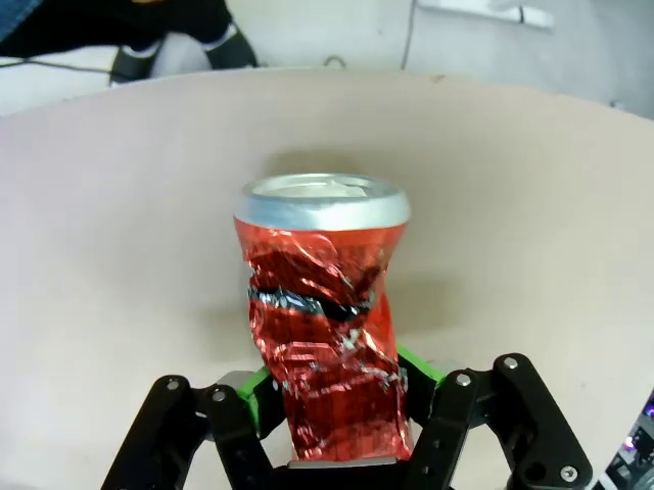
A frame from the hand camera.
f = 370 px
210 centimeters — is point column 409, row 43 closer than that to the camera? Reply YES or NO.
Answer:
YES
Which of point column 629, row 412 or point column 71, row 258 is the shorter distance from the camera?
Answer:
Point column 71, row 258, I think.
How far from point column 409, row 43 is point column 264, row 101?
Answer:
I get 91.2 centimeters.
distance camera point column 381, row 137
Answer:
Roughly 13.5 centimeters.
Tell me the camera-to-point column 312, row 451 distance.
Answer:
11.1 centimeters, roughly.
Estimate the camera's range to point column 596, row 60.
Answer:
Depth: 92.2 centimeters.
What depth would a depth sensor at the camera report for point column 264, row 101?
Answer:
Around 12.7 centimeters.
